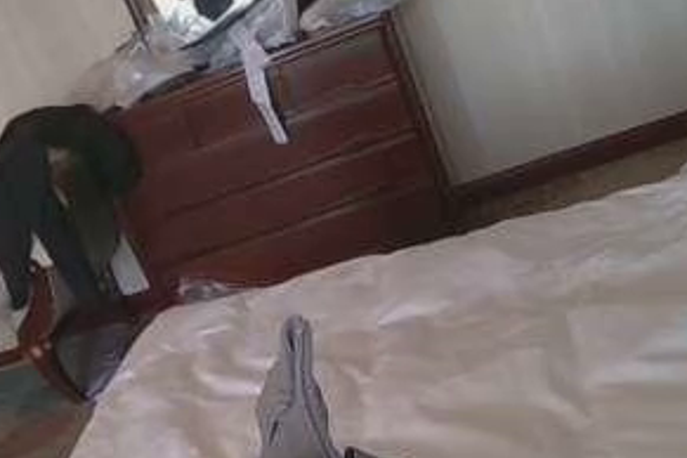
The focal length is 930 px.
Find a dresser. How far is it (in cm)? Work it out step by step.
Location: (232, 208)
Edge pixels: (126, 216), (427, 120)
Size in pixels = sqrt((427 - 126)^2 + (216 - 120)^2) = 316 px
Actual size: about 113.4 cm
Distance from the camera = focal length * actual size / size in pixels = 930 * 113.4 / 316 = 333.7 cm
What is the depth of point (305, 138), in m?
3.168
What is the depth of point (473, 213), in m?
3.579
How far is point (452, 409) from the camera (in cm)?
116.5
